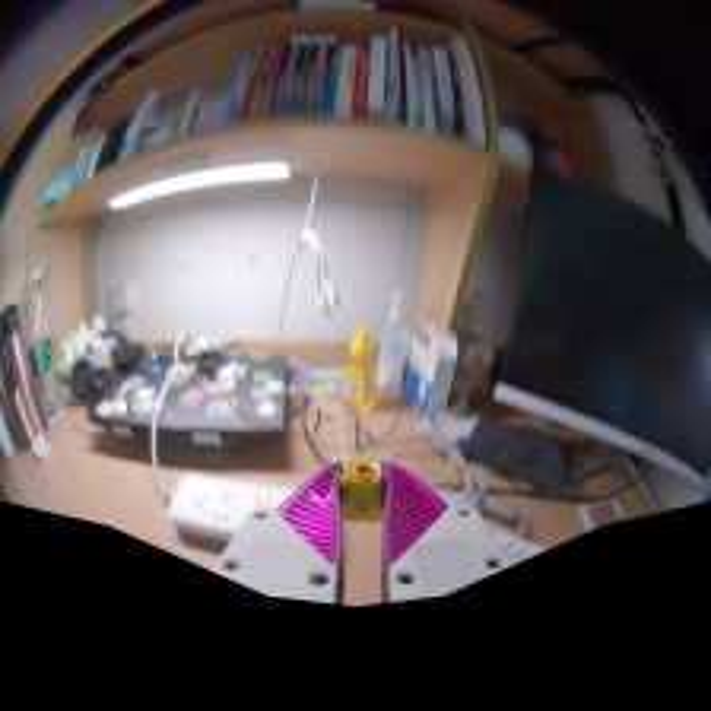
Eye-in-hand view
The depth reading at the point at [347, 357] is 626 millimetres.
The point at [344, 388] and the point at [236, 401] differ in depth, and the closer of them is the point at [236, 401].
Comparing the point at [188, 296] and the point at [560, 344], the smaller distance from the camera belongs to the point at [560, 344].
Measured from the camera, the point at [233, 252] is 652 millimetres away.
